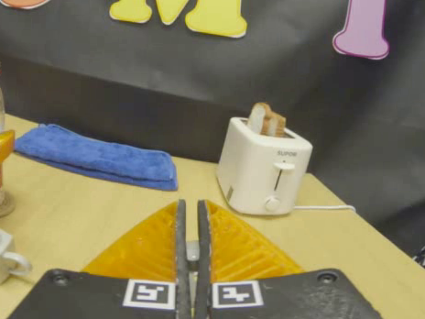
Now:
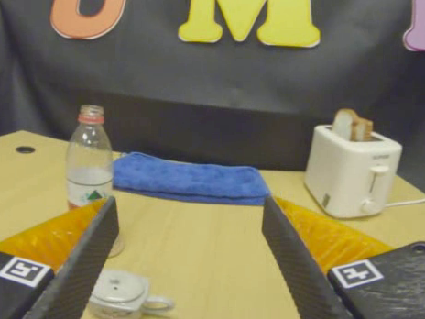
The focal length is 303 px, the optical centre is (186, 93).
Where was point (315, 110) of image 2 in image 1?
[234, 102]
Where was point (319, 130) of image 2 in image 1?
[233, 122]
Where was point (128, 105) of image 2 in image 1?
[51, 76]
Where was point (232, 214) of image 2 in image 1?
[131, 194]
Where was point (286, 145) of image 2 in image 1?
[204, 135]
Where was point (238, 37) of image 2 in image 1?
[166, 20]
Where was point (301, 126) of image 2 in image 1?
[221, 118]
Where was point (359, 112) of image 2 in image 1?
[274, 107]
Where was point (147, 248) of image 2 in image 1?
[34, 214]
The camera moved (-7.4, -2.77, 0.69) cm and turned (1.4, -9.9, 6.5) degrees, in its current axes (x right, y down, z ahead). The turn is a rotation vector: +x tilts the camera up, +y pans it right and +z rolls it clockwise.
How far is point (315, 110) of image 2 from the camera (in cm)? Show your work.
In image 1: (234, 102)
Lens distortion: too large to triangulate
Depth by eye ≈ 67.5 cm
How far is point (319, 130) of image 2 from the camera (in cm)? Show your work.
In image 1: (233, 122)
Lens distortion: too large to triangulate
Depth by eye ≈ 62.3 cm
